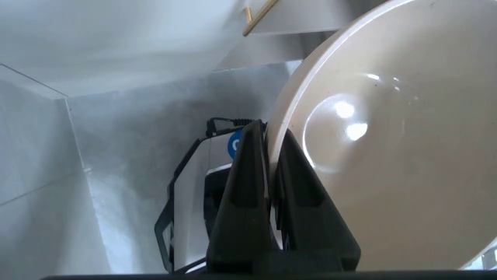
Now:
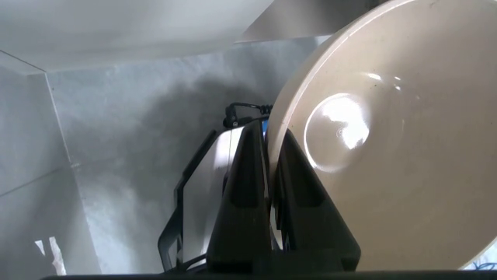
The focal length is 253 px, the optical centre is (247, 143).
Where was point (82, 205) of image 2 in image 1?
[92, 203]
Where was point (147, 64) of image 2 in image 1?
[146, 88]
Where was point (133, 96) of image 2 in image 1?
[135, 113]
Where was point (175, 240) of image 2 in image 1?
[169, 226]
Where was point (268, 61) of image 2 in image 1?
[245, 82]
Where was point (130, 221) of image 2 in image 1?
[131, 216]
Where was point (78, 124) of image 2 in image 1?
[90, 137]
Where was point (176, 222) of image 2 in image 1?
[168, 211]
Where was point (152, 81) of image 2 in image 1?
[149, 101]
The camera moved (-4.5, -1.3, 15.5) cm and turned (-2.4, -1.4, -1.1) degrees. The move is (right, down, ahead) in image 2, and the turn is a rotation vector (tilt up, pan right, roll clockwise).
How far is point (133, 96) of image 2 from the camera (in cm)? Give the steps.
Match in image 1: (135, 113)
Lens distortion: small
Corrected for the turn = (135, 113) rotated by (2.4, 1.4, 1.1) degrees = (142, 100)
Shift in x = 142 − 133 = 9 px, too small to triangulate
Depth ≈ 61.3 cm
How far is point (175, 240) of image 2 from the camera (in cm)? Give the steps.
Match in image 1: (169, 226)
Lens distortion: small
Corrected for the turn = (169, 226) rotated by (2.4, 1.4, 1.1) degrees = (175, 212)
Shift in y = 212 − 240 = -28 px
Pixels from centre = 212 − 143 = 69 px
Depth = (focal length × move down − pixels from centre × move ahead) ÷ shift = (253 × (-1.3) − 69 × 15.5) ÷ (-28) = (-328.9 − 1069.5) ÷ (-28) = -1398.4 ÷ (-28) = 49.9 cm
